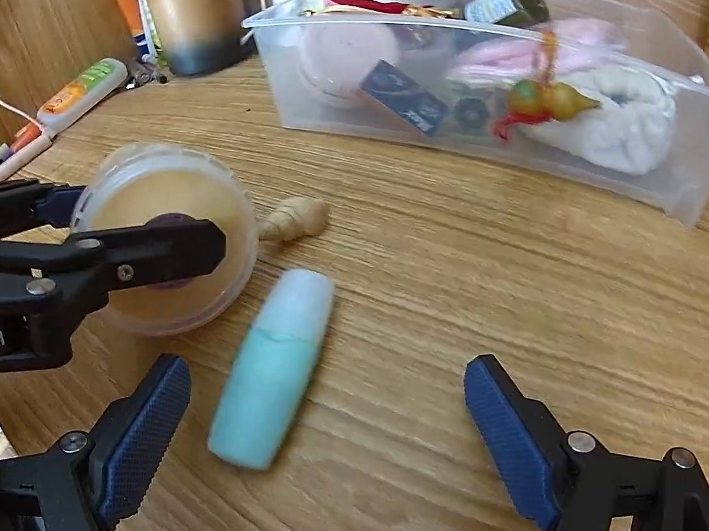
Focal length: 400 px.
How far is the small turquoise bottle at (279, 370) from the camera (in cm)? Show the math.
Physical size ~ 2.5 cm
Edge pixels: (238, 353), (308, 382)
Size in the image = sqrt((308 - 238)**2 + (382 - 353)**2) = 76 px
Depth = focal length * physical size / size in the image = 400 * 2.5 / 76 = 13.2 cm
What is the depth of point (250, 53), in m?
0.352
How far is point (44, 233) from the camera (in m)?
0.214
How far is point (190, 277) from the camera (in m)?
0.125
